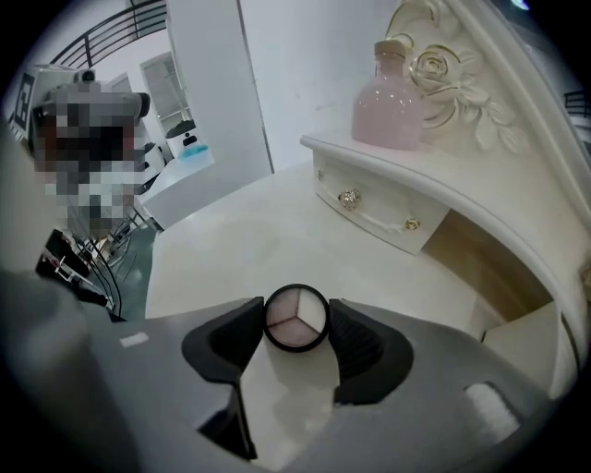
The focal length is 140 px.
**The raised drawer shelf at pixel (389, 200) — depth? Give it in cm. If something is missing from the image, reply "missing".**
11.3 centimeters

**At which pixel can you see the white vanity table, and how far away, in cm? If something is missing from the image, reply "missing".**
(269, 241), 16.4 centimeters

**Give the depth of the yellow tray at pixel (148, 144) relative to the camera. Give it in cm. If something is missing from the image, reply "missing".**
missing

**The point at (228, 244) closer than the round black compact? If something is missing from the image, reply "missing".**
no

